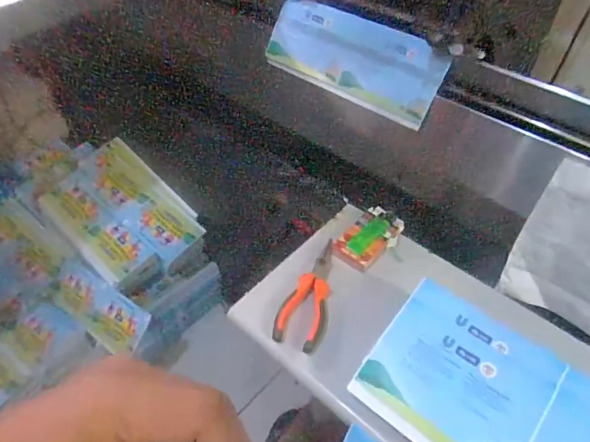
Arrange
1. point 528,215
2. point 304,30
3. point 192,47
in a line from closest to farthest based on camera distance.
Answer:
point 528,215
point 304,30
point 192,47

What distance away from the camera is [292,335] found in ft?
1.598

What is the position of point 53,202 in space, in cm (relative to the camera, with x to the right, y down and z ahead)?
(-57.4, -4.6, 103.9)

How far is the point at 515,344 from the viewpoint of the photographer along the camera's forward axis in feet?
1.343

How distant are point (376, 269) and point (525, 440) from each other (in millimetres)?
246

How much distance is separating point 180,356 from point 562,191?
3.080 feet

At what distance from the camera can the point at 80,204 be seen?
103.1cm

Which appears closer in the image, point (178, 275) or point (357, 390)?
point (357, 390)

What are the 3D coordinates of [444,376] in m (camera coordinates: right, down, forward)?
(0.143, 0.148, 0.403)

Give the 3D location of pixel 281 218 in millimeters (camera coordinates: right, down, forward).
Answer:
(-30, -6, 991)

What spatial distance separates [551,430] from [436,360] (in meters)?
0.108

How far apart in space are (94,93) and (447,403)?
1116mm

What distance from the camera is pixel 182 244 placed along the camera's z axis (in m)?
1.004

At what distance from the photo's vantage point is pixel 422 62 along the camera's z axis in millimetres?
603

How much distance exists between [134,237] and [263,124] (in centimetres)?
39.5

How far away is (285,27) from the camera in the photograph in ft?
2.312

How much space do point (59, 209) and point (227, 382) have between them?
0.594 m

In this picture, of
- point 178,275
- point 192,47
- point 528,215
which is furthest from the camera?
point 178,275

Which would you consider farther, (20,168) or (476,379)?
(20,168)

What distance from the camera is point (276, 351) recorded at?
48.4 cm

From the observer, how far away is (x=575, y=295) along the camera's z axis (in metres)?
0.556

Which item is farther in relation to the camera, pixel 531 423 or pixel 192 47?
pixel 192 47

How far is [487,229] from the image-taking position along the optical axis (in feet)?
2.009
